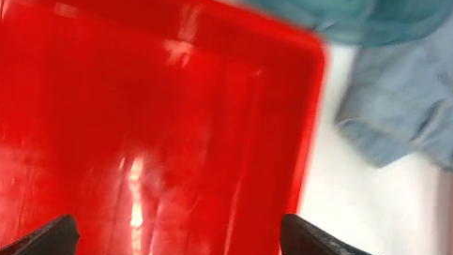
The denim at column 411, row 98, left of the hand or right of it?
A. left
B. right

B. right

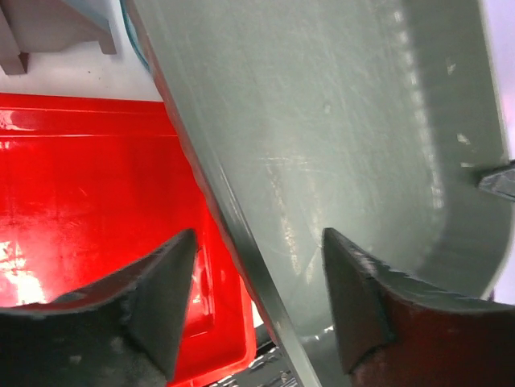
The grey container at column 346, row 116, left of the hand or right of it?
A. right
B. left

A. right

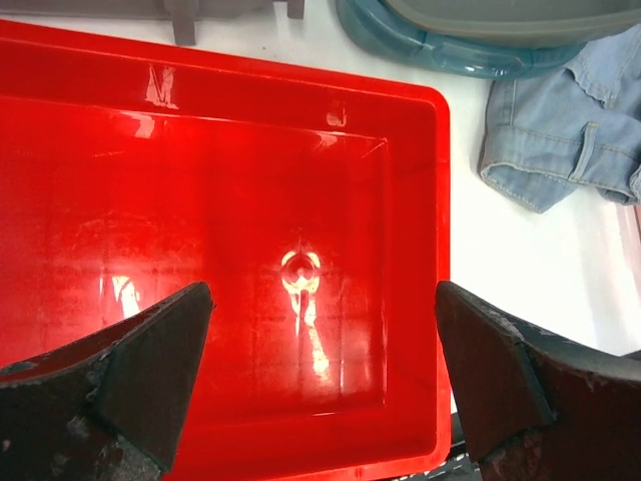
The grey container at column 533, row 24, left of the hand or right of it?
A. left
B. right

B. right

